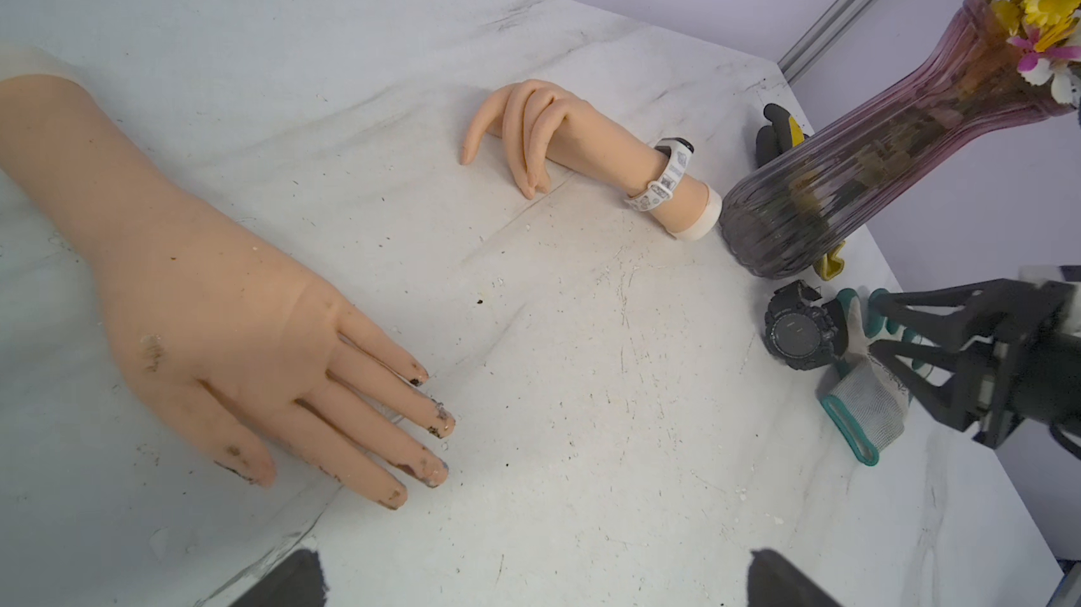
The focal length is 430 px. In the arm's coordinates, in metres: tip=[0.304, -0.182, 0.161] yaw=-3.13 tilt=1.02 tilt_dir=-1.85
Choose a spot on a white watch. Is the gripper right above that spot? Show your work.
White watch: pixel (671, 177)
Going straight down, the gripper lands at: (416, 576)
Gap right in the image ≈ 0.146 m
Gap up in the image ≈ 0.248 m
Image right, in the arm's axes = (cos(yaw), sin(yaw)) = (cos(-3.13), sin(-3.13)) = (-1.000, -0.012)
Image up, in the arm's axes = (-sin(yaw), cos(yaw)) = (0.012, -1.000)
Move = gap right × image right + gap up × image up = 0.146 × (-1.000, -0.012) + 0.248 × (0.012, -1.000) = (-0.143, -0.250) m
Goal = tip + move = (0.304, -0.182) + (-0.143, -0.250) = (0.161, -0.432) m
Length of the move = √((-0.143)² + (-0.250)²) = 0.288 m
Lined up (within 0.02 m)? 0.288 ≥ 0.02, so no
